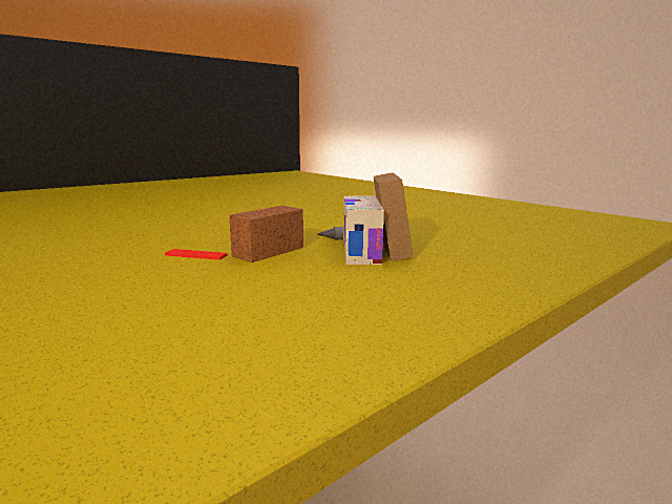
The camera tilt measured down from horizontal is 16 degrees.
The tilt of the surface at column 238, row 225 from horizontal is 90 degrees.
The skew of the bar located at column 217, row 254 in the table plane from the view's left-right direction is 13 degrees.
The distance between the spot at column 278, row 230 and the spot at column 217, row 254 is 7.0 cm.
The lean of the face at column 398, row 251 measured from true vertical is 0 degrees.
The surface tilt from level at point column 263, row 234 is 90 degrees.
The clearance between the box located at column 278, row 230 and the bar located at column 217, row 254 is 0.6 cm.
